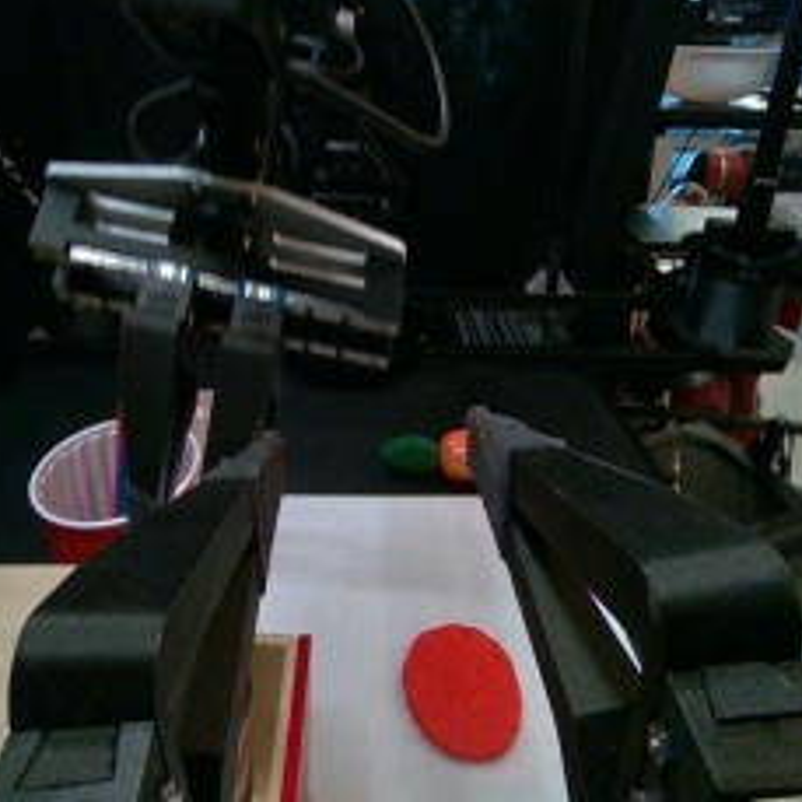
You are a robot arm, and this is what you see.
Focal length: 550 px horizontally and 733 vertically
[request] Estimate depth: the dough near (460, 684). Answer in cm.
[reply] Maybe 38.3 cm.
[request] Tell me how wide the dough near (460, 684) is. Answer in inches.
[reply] roughly 3.1 in
